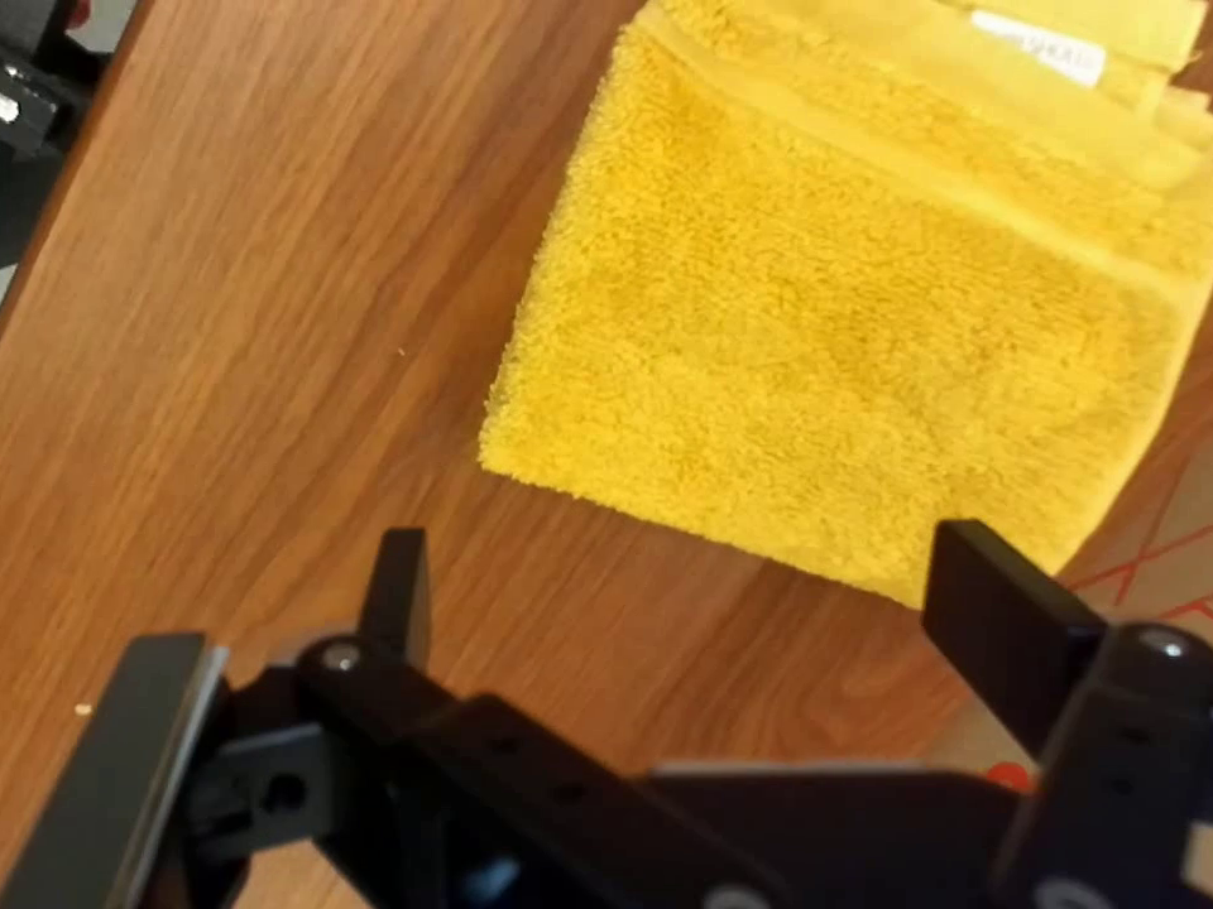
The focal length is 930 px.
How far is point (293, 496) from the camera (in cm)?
29.7
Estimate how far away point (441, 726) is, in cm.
9.3
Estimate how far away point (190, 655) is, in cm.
11.1
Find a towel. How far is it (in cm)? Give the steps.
Pixel: (849, 302)
Edges: (575, 149), (1191, 346)
Size in pixels = sqrt((1191 - 575)^2 + (346 - 149)^2) = 647 px
True size ≈ 19.4 cm
Depth = focal length * true size / size in pixels = 930 * 19.4 / 647 = 27.9 cm
